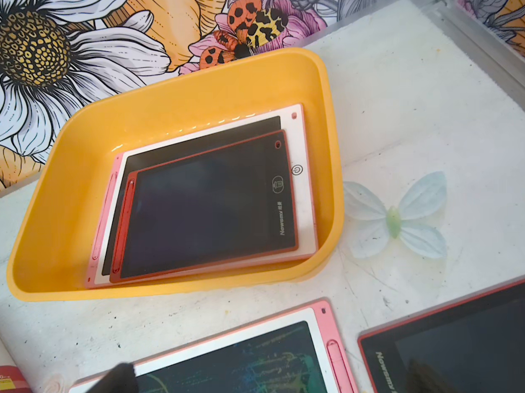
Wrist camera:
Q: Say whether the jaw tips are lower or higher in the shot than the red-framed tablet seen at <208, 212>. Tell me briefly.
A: In the shot, the jaw tips appear lower than the red-framed tablet seen at <208, 212>.
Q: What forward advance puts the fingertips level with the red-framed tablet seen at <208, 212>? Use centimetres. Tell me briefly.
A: Approximately 23.7 centimetres.
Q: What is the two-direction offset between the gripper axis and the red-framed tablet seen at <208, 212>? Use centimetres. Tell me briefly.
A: Shift 7.8 centimetres left and 6.0 centimetres down.
